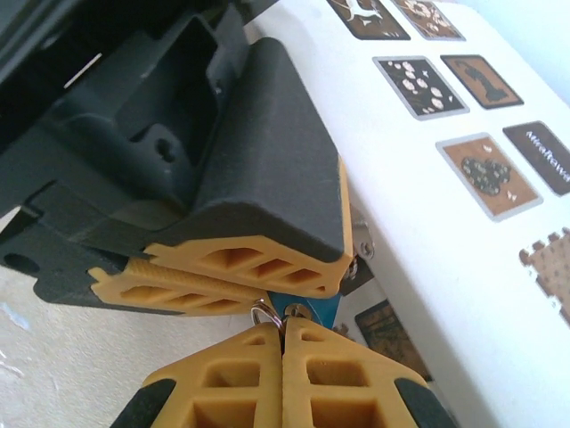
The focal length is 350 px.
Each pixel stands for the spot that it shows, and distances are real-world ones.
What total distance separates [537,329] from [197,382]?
10.9cm

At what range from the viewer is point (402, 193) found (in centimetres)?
12.2

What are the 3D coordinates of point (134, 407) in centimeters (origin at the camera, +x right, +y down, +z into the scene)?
(-2.5, 3.2, 5.6)

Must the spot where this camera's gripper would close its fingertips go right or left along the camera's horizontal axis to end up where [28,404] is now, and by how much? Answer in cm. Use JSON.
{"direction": "left", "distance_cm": 9.4}

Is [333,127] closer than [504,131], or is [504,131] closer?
[333,127]

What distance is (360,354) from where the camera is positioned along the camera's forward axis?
0.240ft

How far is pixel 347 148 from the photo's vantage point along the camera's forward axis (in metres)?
0.12

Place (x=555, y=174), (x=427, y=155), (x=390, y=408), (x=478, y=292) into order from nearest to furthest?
(x=390, y=408)
(x=478, y=292)
(x=427, y=155)
(x=555, y=174)

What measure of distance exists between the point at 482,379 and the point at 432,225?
5.0 centimetres

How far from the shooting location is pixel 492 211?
13.3 cm

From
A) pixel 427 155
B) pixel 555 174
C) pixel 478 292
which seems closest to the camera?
pixel 478 292

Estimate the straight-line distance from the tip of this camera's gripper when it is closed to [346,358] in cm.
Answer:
2.5

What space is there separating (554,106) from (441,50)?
0.243 feet

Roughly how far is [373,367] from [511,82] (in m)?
0.20

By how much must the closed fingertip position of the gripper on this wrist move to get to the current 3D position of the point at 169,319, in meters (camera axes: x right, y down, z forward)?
(-0.053, 0.012, 0.060)

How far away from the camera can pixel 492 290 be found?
0.12 metres

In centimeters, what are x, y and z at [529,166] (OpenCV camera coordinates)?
(11.0, -2.1, 15.6)

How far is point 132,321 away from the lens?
149mm

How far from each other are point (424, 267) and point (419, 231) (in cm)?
1.2

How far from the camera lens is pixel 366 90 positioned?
0.475 feet

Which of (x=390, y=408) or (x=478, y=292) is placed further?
(x=478, y=292)

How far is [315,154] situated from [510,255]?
93 mm

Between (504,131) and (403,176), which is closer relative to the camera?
(403,176)

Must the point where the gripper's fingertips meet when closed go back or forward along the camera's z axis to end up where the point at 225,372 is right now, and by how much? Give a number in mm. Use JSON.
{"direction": "back", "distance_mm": 20}

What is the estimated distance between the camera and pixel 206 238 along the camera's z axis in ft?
0.20

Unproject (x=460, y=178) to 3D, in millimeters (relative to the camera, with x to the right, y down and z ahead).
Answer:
(68, -13, 136)

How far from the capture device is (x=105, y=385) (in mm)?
134
